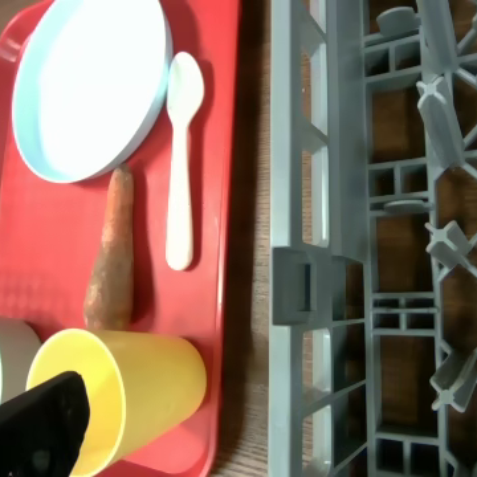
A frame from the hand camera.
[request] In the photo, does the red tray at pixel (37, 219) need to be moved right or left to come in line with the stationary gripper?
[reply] Right
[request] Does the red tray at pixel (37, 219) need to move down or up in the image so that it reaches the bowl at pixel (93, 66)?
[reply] Up
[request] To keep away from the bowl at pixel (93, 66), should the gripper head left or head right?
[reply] Right
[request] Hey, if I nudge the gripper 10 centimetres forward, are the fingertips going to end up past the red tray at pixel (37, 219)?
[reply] No
